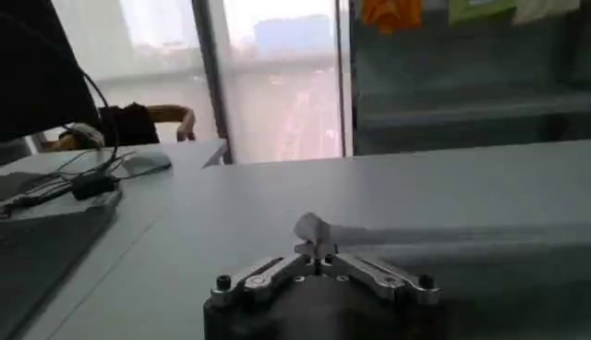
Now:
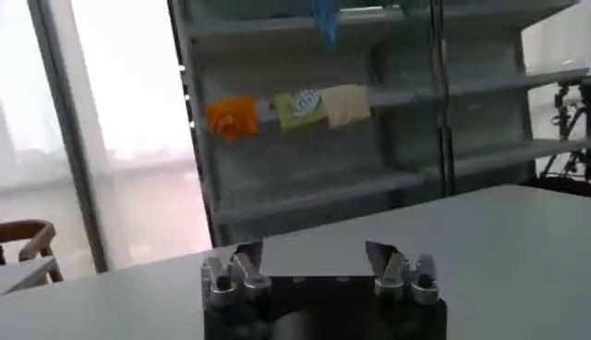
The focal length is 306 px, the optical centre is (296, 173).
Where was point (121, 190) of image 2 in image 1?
[246, 85]
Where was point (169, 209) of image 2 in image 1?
[290, 108]
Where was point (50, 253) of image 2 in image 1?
[194, 137]
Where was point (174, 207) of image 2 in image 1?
[295, 107]
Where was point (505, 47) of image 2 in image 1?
out of view
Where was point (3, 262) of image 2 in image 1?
[157, 140]
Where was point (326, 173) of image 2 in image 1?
[472, 84]
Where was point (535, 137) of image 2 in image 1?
out of view
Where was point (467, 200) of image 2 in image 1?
out of view
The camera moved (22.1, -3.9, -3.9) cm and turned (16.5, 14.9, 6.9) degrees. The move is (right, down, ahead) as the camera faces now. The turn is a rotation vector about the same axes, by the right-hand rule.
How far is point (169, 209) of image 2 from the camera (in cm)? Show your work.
Same point in image 1: (290, 108)
Lens distortion: small
Without the rotation = (290, 108) rotated by (-16.5, -14.9, -6.9) degrees = (206, 203)
Parallax in x = 206 - 169 = 37 px
Pixels from centre = 206 - 296 = -90 px
Depth = (focal length · move right - pixels from centre · move ahead) / parallax = (306 · 22.1 - (-90) · (-3.9)) / 37 = (6762.6 - 351) / 37 = 6411.6 / 37 = 173.3 cm
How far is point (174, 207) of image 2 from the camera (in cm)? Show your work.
Same point in image 1: (295, 107)
Lens distortion: small
Without the rotation = (295, 107) rotated by (-16.5, -14.9, -6.9) degrees = (211, 201)
Parallax in x = 211 - 174 = 37 px
Pixels from centre = 211 - 296 = -85 px
Depth = (focal length · move right - pixels from centre · move ahead) / parallax = (306 · 22.1 - (-85) · (-3.9)) / 37 = (6762.6 - 331.5) / 37 = 6431.1 / 37 = 173.8 cm
